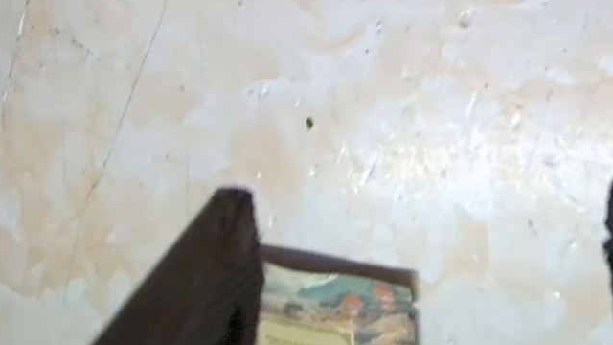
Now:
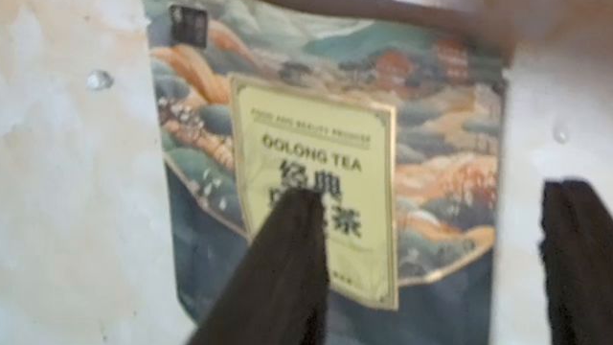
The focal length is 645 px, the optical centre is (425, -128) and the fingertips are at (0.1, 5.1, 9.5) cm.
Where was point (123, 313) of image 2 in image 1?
out of view
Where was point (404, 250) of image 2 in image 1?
out of view
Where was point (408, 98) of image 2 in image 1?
[360, 324]
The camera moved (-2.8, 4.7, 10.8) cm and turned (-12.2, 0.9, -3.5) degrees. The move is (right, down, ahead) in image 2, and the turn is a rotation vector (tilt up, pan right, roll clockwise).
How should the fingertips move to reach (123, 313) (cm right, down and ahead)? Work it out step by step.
In image 1: out of view, so can't triangulate
Depth: about 17.7 cm
Right of the camera: about -8.3 cm
Down from the camera: about 11.3 cm
From the fingertips = (right, down, depth) - fingertips = (-8.3, 11.3, 17.7) - (0.1, 5.1, 9.5) = (-8.4, 6.2, 8.2) cm
Would the fingertips close on that exact spot? no
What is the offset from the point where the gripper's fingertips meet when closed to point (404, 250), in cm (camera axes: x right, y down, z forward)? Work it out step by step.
In image 1: out of view, so can't triangulate
Depth: about 13.7 cm
Right of the camera: about -0.5 cm
Down from the camera: about 7.5 cm
From the fingertips = (right, down, depth) - fingertips = (-0.5, 7.5, 13.7) - (0.1, 5.1, 9.5) = (-0.6, 2.4, 4.2) cm
Would the fingertips close on that exact spot? no
